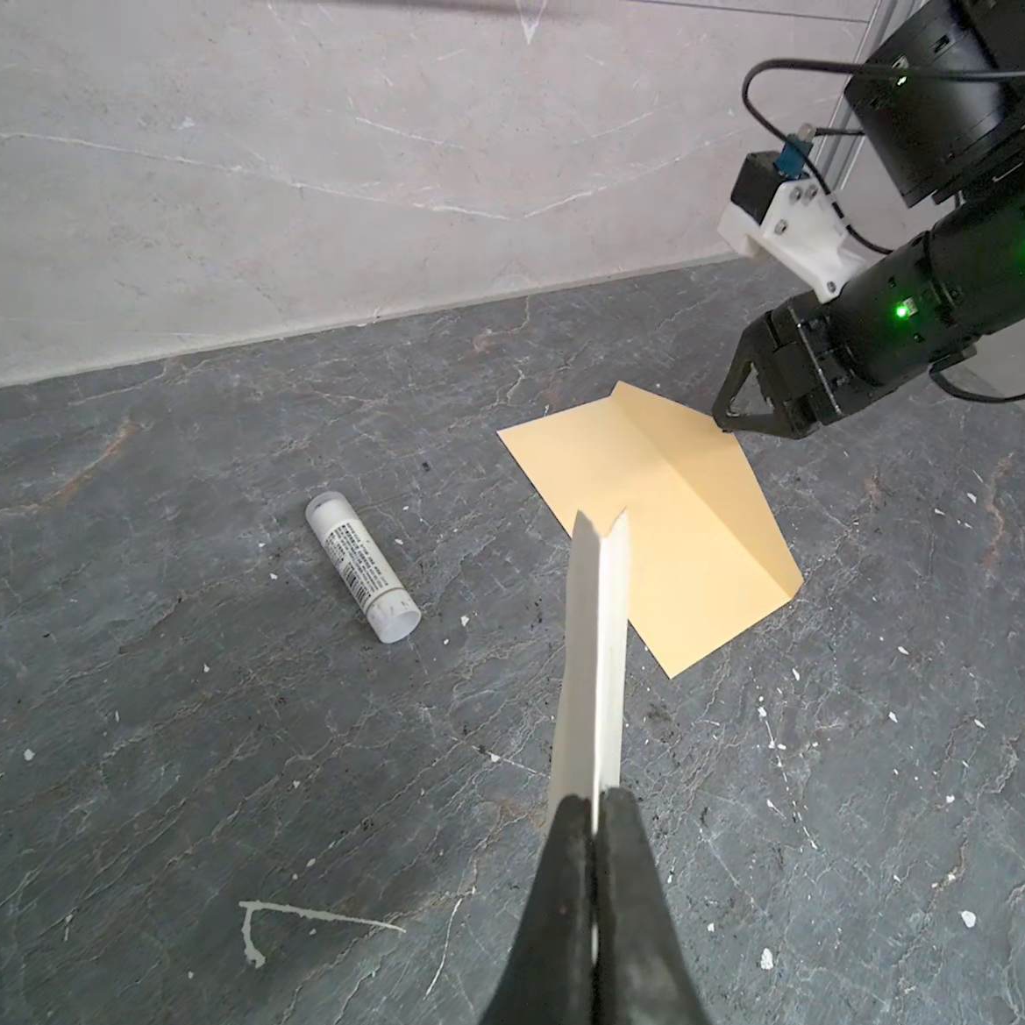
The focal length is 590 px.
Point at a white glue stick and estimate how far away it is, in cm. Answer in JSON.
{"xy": [363, 580], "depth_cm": 32.9}
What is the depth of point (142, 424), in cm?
40.1
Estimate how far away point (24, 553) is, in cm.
32.9
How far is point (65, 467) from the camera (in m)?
0.369
